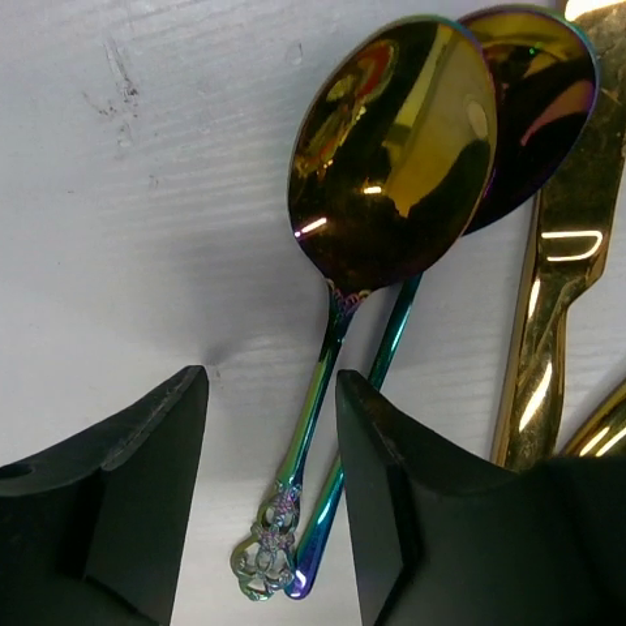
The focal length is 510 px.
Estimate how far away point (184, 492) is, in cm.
12.1
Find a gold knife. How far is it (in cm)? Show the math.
Position in the image: (565, 257)
Edge pixels: (532, 227), (607, 239)
Size in the image = sqrt((607 - 532)^2 + (239 - 227)^2) = 76 px
True size ≈ 1.9 cm
Depth = focal length * true size / size in the image = 510 * 1.9 / 76 = 12.8 cm
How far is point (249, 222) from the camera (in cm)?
13.3
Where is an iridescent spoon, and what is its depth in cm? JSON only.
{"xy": [543, 61], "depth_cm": 9.8}
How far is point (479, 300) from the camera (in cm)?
13.9
